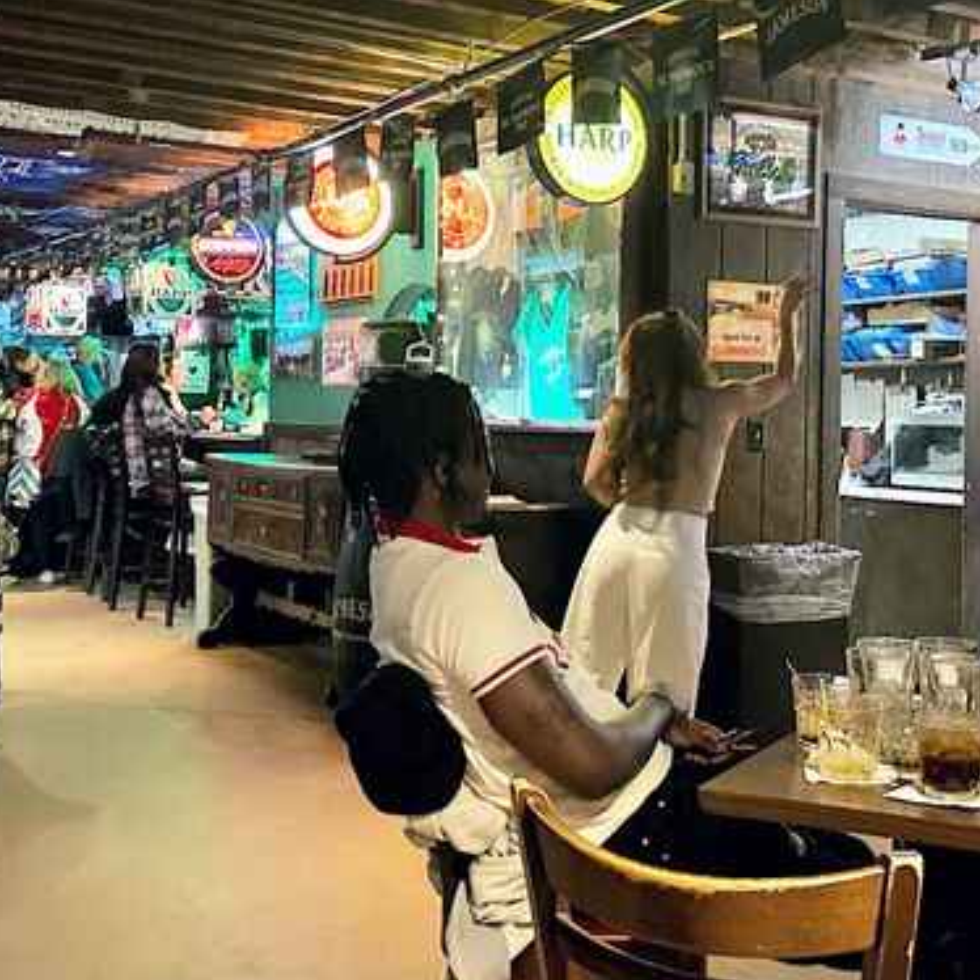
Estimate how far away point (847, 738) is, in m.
2.426
